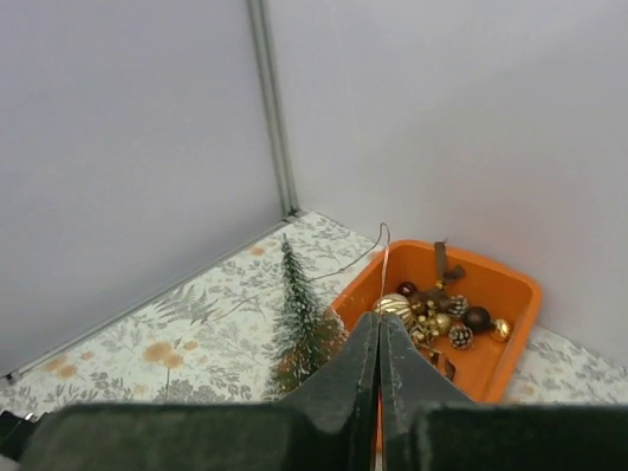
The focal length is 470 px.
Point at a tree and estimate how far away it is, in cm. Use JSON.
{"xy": [309, 330], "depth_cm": 35.9}
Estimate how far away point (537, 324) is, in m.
0.830
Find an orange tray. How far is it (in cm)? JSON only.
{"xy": [509, 294], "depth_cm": 78.0}
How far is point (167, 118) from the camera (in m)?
0.842
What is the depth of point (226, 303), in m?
0.881
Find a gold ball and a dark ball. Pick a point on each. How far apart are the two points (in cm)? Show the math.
Gold ball: pixel (393, 303), depth: about 76.5 cm
Dark ball: pixel (477, 317), depth: about 78.1 cm
Difference in the image plane: about 14.4 cm
Depth difference = 78.1 - 76.5 = 1.6 cm
Total distance = sqrt(difference in the image plane^2 + depth difference^2) = sqrt(14.4^2 + 1.6^2) = 14.5 cm
